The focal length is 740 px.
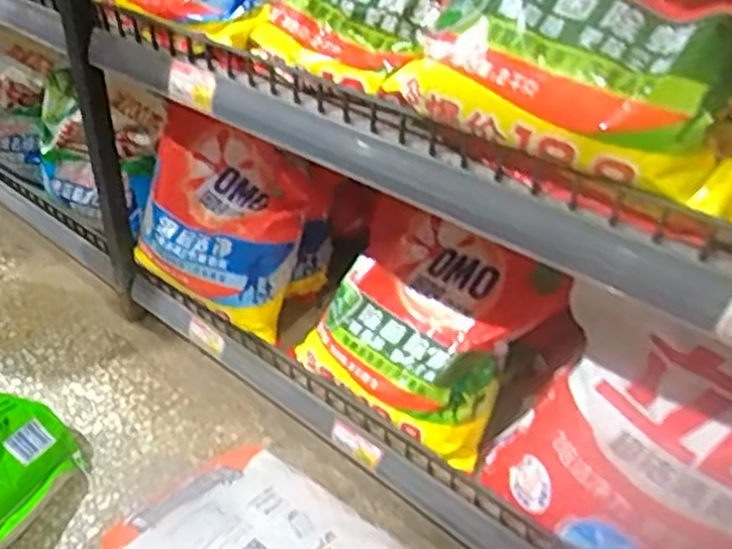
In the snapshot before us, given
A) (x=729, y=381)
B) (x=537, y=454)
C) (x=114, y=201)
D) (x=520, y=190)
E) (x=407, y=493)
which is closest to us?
(x=520, y=190)

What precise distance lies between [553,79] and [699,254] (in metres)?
0.154

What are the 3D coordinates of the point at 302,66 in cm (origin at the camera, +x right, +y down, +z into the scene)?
(-6.7, -19.8, 73.2)

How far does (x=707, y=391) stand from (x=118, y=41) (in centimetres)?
71.7

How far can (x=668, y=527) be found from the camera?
72.7 cm

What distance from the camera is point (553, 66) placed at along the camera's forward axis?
22.86 inches

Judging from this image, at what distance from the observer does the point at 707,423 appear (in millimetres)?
708

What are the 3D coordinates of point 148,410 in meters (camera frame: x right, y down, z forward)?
(-0.325, 0.203, 1.056)

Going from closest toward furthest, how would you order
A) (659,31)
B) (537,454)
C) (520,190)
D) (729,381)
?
(659,31) < (520,190) < (729,381) < (537,454)

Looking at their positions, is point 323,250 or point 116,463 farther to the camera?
point 323,250

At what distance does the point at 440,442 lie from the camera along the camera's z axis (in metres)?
0.883

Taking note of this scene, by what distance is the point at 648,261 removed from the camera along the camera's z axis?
0.584 metres

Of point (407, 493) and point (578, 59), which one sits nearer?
point (578, 59)

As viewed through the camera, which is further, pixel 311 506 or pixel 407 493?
pixel 407 493

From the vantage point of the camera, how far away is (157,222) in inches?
40.11

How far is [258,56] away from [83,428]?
59.6cm

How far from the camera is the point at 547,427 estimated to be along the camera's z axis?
31.69 inches

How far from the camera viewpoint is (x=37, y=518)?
34.93 inches

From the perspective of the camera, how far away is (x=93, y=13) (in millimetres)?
880

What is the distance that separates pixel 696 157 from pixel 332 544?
1.620ft

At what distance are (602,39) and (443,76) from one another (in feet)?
0.347

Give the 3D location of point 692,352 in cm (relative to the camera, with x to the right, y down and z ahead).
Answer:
(27.3, 7.2, 73.6)

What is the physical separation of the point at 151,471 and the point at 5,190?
0.717m
